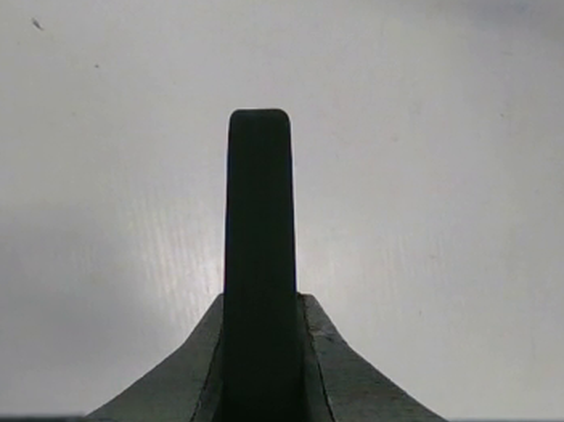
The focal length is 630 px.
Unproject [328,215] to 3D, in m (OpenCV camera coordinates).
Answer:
(0.027, 0.003, 0.370)

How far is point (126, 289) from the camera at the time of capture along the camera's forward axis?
0.324m

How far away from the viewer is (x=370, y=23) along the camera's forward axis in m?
0.394

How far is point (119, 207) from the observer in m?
0.328

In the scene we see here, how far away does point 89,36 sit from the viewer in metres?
0.332

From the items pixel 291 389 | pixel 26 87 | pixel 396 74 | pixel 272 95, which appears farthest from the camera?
pixel 396 74

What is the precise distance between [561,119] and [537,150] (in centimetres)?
3.2

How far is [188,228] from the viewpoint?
33.9 cm

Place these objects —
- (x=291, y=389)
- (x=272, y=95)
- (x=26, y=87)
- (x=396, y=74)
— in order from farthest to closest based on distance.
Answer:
(x=396, y=74) > (x=272, y=95) > (x=26, y=87) > (x=291, y=389)

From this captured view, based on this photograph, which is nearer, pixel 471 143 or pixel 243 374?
pixel 243 374

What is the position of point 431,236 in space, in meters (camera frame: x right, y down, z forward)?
(0.093, 0.016, 0.394)

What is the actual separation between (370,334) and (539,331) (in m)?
0.127

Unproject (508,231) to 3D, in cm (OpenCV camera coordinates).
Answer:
(14.9, 1.4, 41.6)

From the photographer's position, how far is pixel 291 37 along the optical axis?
37.4cm

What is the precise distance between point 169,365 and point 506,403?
1.174 ft

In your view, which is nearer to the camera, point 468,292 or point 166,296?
point 166,296

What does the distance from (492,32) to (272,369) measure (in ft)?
1.264

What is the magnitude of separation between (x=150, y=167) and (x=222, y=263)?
0.212 ft

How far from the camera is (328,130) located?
0.376 m

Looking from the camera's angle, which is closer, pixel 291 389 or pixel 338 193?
pixel 291 389

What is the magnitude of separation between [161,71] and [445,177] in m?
0.187

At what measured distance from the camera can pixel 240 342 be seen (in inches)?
4.05

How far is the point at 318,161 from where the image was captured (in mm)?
372
